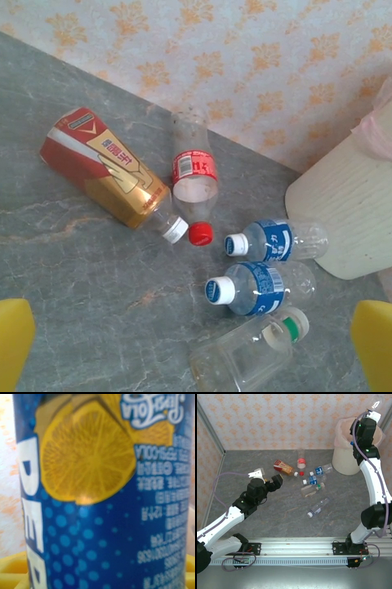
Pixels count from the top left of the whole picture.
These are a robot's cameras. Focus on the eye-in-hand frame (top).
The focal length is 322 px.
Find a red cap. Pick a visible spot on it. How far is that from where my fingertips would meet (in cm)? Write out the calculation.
Where the fingertips would meet: pixel (192, 315), depth ≈ 9.4 cm
Red cap: pixel (201, 235), depth ≈ 38.8 cm
Forward = object depth − fingertip depth = 38.8 − 9.4 = 29.4 cm
Right of the fingertips ≈ 1.5 cm
Down from the fingertips ≈ 1.2 cm
Total distance = √(forward² + right² + down²) = √(29.4² + 1.5² + 1.2²) = 29.5 cm
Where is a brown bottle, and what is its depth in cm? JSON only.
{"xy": [106, 180], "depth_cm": 33.6}
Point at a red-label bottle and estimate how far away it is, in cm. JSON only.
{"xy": [194, 167], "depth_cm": 42.7}
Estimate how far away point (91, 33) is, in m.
0.472
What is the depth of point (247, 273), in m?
0.374
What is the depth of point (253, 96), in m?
0.585
